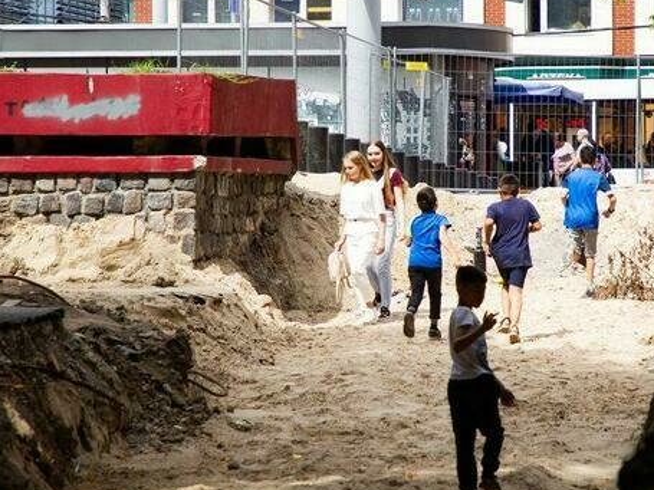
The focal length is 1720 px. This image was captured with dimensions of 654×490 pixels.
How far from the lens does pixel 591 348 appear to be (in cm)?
1535

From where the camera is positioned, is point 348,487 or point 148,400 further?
point 148,400

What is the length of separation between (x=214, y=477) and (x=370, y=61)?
17.4m

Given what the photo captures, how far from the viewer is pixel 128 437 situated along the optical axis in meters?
10.1

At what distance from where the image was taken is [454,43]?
37.6 m

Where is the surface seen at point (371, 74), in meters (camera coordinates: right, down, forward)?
(0.68, -2.60, 26.18)

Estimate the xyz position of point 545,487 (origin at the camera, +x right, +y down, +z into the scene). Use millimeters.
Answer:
(1144, 1272, 8991)

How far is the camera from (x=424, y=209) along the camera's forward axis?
1543 centimetres

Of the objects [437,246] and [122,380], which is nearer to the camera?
[122,380]

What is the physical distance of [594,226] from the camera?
20.8m

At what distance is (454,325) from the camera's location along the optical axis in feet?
28.1

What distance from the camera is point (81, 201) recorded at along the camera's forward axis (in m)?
17.5

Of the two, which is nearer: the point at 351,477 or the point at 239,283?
the point at 351,477

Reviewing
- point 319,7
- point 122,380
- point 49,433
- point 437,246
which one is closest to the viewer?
point 49,433

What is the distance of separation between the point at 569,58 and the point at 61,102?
25.9 metres

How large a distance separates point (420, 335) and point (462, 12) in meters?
34.5

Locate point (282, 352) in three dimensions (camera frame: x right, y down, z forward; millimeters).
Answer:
(-388, 941, 15067)

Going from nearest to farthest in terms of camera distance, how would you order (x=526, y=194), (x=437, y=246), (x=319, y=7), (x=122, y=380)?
(x=122, y=380) → (x=437, y=246) → (x=526, y=194) → (x=319, y=7)

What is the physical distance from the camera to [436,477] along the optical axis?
934 centimetres

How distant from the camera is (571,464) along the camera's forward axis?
32.3 feet

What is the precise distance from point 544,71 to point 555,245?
1752 centimetres

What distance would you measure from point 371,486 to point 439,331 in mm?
6617

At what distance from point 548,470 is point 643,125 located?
21193mm
